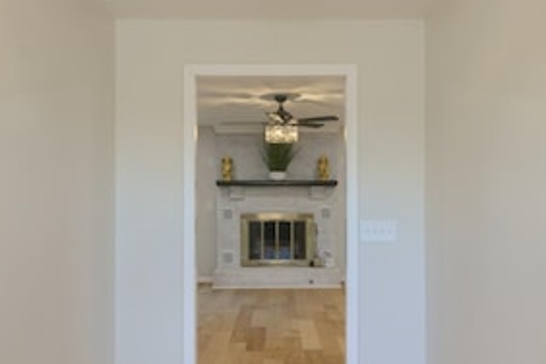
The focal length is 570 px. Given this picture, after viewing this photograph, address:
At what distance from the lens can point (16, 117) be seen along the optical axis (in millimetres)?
2196

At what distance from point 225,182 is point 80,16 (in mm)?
6057

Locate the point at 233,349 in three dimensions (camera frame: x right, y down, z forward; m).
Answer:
(-0.35, 1.53, 5.06)

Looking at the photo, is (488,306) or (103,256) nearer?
(488,306)

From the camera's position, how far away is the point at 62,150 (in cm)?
266

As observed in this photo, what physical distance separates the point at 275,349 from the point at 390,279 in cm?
197

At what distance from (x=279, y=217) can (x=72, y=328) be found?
643 cm

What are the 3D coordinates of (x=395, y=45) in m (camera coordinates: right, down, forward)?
(0.76, -0.83, 3.52)

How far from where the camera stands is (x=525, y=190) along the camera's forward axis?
200cm

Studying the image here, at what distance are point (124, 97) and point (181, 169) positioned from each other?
1.83 feet

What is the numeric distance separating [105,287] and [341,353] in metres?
2.40

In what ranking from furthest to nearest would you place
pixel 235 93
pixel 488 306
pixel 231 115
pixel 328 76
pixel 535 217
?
pixel 231 115 > pixel 235 93 > pixel 328 76 > pixel 488 306 > pixel 535 217

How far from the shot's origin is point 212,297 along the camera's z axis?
7.93 meters

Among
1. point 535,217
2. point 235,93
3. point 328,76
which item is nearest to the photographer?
point 535,217

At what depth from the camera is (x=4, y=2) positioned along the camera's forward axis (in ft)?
6.99

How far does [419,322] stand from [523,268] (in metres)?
1.54

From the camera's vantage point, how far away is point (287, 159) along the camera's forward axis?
9056 millimetres

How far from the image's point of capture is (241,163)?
922 centimetres

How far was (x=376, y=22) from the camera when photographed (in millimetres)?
3503

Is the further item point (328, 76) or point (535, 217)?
point (328, 76)

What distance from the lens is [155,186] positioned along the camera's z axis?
351 centimetres

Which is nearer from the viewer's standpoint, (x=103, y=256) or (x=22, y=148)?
(x=22, y=148)

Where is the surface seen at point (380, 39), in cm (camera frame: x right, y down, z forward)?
(67, -87, 352)
